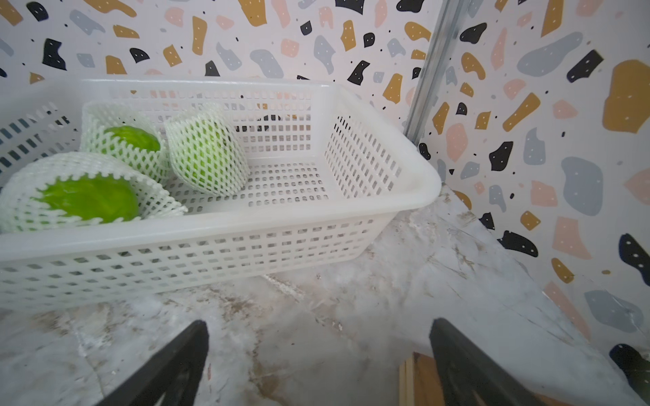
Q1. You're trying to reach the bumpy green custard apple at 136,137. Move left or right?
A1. left

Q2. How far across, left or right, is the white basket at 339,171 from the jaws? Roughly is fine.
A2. 1 in to the right

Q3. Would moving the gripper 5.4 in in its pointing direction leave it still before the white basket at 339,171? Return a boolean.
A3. true

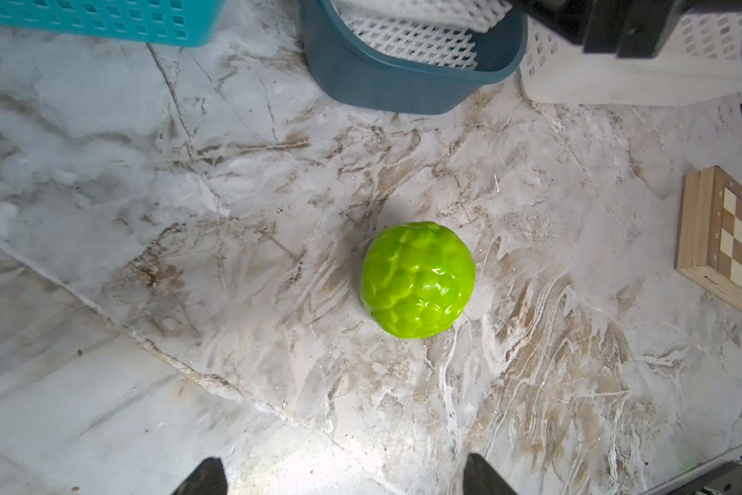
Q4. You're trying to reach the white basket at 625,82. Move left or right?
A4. right

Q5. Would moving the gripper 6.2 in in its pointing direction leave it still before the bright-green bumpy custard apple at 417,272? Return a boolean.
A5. false

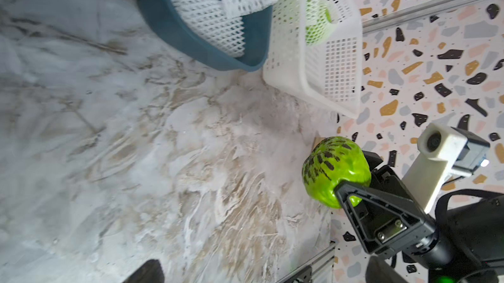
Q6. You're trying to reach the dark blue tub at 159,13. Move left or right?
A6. left

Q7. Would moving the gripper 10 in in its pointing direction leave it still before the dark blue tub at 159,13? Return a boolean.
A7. false

